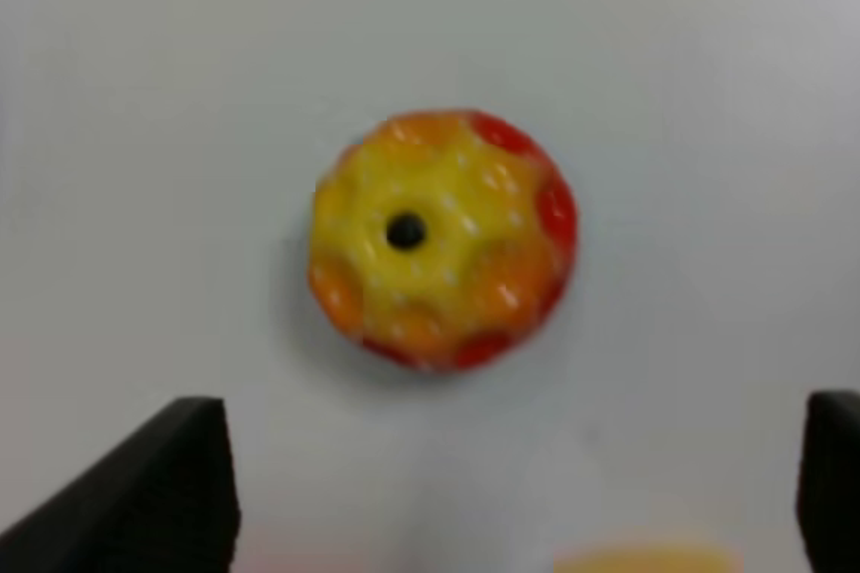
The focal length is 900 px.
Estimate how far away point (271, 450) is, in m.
0.24
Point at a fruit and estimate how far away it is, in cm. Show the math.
Location: (442, 238)
Edges: (313, 225), (573, 254)
Size in the image = √((573 − 313)² + (254 − 225)²) = 262 px
True size ≈ 6.3 cm
Depth = focal length × true size ÷ size in the image = 900 × 6.3 ÷ 262 = 21.6 cm
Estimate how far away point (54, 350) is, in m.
0.25
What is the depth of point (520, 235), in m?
0.20
